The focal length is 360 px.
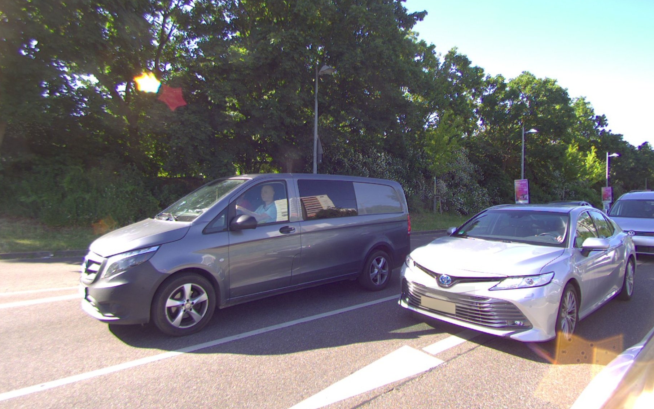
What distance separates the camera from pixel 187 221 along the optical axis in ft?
13.7

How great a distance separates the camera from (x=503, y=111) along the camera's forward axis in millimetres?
28734

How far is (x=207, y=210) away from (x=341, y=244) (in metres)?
2.10

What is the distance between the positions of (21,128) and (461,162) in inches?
995

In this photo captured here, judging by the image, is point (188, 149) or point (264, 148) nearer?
point (188, 149)

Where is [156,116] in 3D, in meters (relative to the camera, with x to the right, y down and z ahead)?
(-5.45, -2.72, 11.34)

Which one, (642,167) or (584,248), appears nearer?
(584,248)

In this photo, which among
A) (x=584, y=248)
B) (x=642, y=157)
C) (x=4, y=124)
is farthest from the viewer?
(x=642, y=157)

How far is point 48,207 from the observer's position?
1114cm

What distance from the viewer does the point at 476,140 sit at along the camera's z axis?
3009 centimetres

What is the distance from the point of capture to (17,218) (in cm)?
1115

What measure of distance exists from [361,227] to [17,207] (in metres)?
11.6

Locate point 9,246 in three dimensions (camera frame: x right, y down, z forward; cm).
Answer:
(-805, 102, 898)

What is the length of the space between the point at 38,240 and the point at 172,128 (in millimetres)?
4780

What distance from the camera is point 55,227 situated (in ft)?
36.4

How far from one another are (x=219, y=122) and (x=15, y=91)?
5.70m

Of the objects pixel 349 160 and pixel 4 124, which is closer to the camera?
pixel 4 124

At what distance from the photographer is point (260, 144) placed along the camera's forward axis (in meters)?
16.4

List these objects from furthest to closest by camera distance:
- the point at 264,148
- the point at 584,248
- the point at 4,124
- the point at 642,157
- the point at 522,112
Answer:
the point at 642,157 → the point at 522,112 → the point at 264,148 → the point at 4,124 → the point at 584,248

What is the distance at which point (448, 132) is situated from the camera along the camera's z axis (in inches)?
881

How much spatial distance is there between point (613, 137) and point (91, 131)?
191 feet

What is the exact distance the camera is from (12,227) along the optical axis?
1048cm

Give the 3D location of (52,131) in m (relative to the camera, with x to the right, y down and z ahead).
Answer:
(-10.92, -2.78, 14.04)
